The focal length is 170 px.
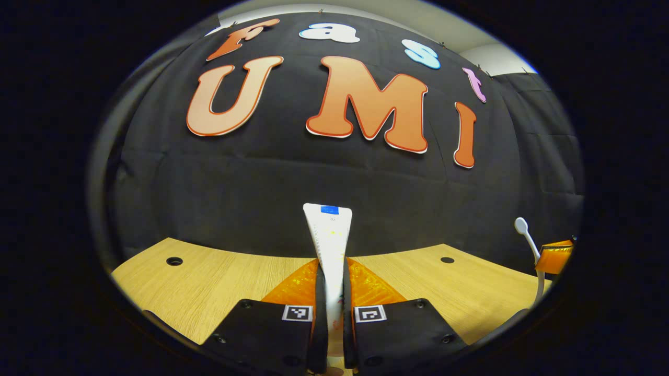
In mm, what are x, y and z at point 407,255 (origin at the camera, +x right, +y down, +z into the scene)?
(274, 262, 545)

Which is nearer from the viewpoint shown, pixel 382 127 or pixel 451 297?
pixel 451 297

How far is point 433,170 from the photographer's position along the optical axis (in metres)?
0.510

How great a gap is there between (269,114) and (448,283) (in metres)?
0.745

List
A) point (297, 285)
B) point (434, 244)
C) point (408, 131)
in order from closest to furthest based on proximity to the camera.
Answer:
1. point (297, 285)
2. point (408, 131)
3. point (434, 244)

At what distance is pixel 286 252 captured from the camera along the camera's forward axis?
18.71 inches

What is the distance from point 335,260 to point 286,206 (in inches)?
13.96

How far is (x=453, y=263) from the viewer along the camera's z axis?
452 mm

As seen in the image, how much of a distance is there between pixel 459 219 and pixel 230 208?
89.7 cm

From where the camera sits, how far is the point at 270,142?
0.399 meters

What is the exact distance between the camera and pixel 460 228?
2.041 ft

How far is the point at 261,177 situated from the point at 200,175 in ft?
0.667

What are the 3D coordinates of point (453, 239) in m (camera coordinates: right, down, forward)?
(0.572, 0.248, 0.627)

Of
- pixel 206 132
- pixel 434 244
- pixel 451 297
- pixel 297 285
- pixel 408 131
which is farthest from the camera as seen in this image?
pixel 434 244

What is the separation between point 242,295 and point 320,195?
36.1 cm

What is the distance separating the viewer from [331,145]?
1.417 ft

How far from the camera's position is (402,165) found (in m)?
0.486

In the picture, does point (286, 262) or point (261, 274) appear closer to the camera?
point (261, 274)

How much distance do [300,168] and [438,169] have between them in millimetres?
473

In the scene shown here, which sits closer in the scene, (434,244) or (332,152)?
(332,152)

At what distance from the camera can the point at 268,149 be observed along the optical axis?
402 mm

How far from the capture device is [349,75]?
38.9 centimetres

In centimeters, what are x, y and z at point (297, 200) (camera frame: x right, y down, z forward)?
(-10.3, 2.1, 44.7)
